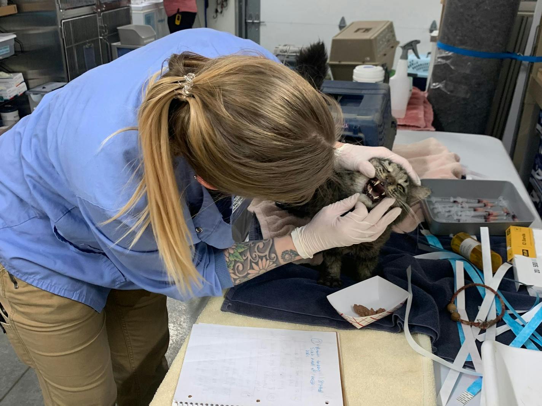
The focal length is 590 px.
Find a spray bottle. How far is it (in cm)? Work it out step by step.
Location: (402, 81)
Endpoints: (395, 117), (410, 41)
Size in the image = sqrt((410 - 395)^2 + (117 - 41)^2) = 77 px
True size: about 23.6 cm
Depth = focal length * true size / size in the image = 590 * 23.6 / 77 = 180.8 cm
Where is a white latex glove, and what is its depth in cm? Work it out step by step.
Location: (343, 225)
Endpoints: (294, 242), (400, 208)
Size in the image = sqrt((400 - 294)^2 + (242 - 208)^2) = 111 px
True size: about 19.6 cm
Depth = focal length * true size / size in the image = 590 * 19.6 / 111 = 104.2 cm
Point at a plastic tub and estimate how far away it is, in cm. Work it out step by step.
Location: (475, 193)
Endpoints: (421, 202), (530, 210)
Size in the image = sqrt((530 - 421)^2 + (210 - 202)^2) = 109 px
True size: about 25.5 cm
Depth = focal length * true size / size in the image = 590 * 25.5 / 109 = 138.0 cm
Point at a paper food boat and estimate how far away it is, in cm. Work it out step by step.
Location: (368, 298)
Endpoints: (332, 305), (407, 293)
Size in the image = sqrt((407 - 332)^2 + (305 - 293)^2) = 76 px
True size: about 14.3 cm
Depth = focal length * true size / size in the image = 590 * 14.3 / 76 = 111.0 cm
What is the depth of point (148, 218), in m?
0.87
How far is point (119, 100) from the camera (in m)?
0.88
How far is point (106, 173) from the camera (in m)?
0.86
